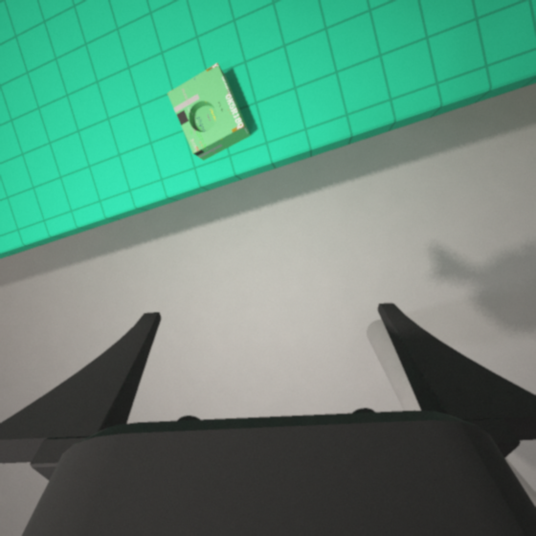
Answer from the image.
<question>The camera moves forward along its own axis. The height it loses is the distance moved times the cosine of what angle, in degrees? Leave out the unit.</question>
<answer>12</answer>
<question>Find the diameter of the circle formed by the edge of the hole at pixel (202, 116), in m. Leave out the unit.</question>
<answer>0.028</answer>
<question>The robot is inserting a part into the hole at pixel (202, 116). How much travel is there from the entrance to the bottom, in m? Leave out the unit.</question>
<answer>0.010</answer>
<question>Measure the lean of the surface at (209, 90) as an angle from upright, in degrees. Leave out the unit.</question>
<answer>90</answer>
